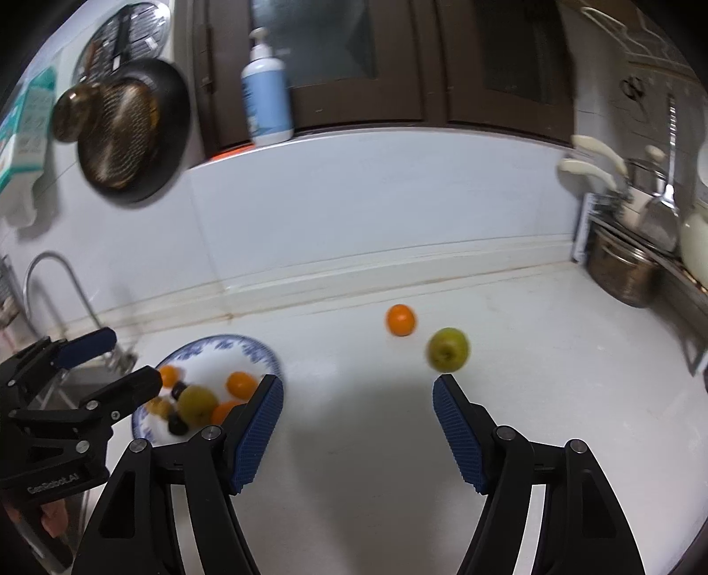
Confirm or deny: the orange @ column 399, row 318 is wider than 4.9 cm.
No
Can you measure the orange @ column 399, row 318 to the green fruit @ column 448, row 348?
About 7.9 cm
